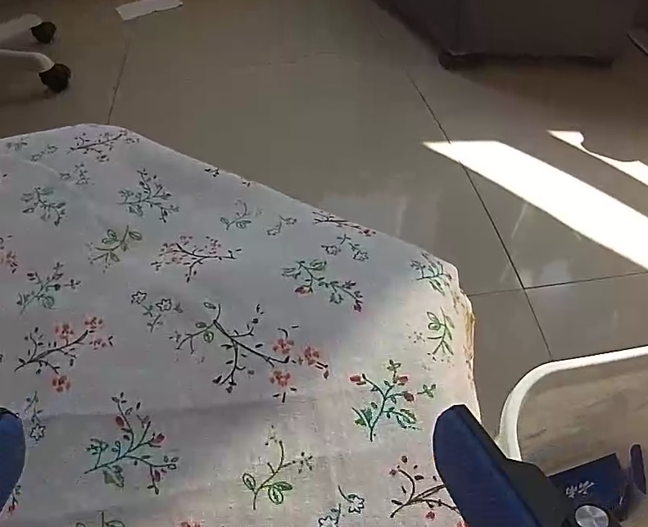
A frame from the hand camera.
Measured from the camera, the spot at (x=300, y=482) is 212mm away.
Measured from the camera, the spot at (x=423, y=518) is 200mm away.
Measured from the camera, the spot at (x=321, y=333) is 266mm away.
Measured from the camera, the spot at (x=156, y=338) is 264mm away.
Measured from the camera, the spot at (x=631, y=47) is 1263mm away.
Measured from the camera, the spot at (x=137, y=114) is 856mm away.
